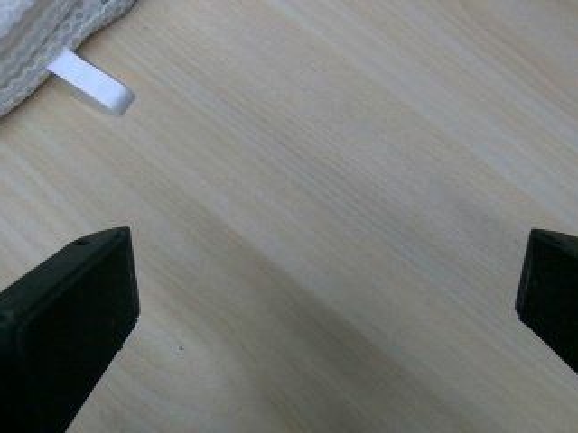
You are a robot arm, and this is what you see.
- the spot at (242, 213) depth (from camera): 15cm
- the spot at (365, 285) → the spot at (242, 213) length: 5cm
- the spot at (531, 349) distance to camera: 14cm
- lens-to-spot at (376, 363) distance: 14cm
